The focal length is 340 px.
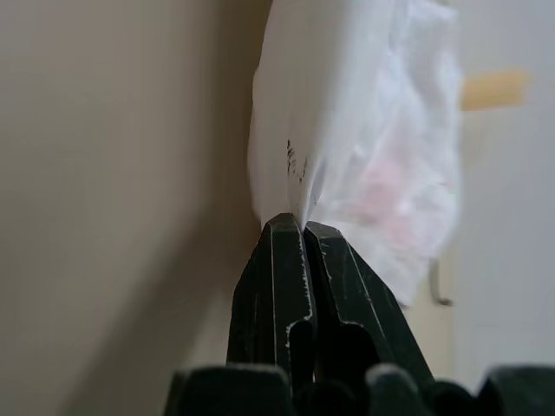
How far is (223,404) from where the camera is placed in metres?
0.047

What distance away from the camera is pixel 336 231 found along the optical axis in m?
0.077

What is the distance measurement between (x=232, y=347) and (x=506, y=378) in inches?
1.63

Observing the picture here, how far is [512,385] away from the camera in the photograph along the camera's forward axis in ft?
0.157

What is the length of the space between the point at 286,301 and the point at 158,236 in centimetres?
4.4

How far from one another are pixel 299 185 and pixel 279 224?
0.040 ft

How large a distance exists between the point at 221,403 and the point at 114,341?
0.143 ft

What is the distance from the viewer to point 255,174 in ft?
0.368

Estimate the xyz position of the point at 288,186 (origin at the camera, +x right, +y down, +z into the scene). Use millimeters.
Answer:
(4, -5, 86)

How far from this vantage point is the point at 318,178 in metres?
0.081

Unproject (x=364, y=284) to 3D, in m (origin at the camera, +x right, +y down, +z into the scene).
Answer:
(0.017, 0.015, 0.065)

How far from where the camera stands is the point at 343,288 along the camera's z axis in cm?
6.3

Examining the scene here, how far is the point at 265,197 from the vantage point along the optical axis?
9.5 cm

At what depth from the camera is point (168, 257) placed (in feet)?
0.300

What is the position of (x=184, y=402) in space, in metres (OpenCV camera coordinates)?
(-0.012, 0.027, 0.046)

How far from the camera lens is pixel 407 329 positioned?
0.195 feet
